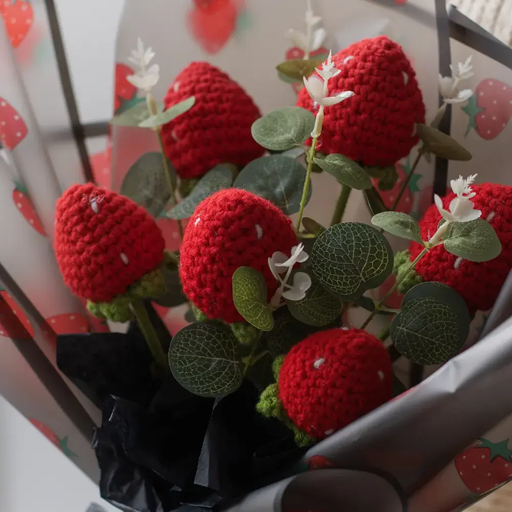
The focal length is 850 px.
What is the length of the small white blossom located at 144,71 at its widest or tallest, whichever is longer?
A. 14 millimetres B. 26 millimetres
B
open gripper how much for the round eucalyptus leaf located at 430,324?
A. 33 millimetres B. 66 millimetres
A
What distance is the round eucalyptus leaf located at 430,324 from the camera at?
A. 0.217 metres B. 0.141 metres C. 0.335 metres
C
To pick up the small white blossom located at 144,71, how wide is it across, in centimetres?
1.6 centimetres
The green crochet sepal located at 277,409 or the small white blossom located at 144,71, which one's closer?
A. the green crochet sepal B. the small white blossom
A
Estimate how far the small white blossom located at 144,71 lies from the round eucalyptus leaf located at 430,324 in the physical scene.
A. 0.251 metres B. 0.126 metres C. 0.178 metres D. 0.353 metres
C
